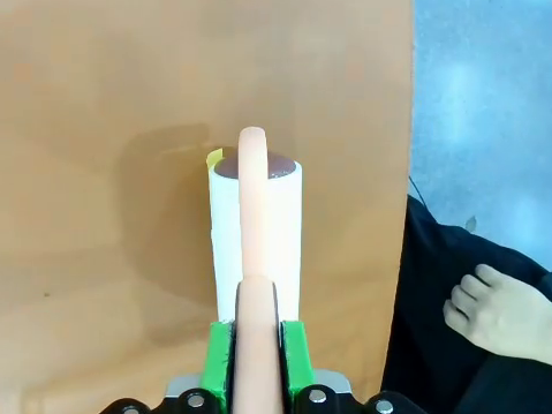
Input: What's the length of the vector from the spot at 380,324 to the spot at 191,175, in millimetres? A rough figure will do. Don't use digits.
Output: Two hundred seventeen millimetres.
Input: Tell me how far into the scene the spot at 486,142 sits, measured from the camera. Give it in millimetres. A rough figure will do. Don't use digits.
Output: One thousand five hundred eighty-three millimetres.
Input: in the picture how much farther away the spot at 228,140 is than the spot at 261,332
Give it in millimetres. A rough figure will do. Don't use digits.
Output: Ninety-three millimetres.
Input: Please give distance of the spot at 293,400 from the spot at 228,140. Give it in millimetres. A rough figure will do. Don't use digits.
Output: One hundred fifty-two millimetres.
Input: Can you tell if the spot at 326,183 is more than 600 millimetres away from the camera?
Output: No.
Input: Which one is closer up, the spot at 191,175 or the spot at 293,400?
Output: The spot at 293,400.
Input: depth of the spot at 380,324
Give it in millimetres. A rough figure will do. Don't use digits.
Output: Three hundred forty-three millimetres.
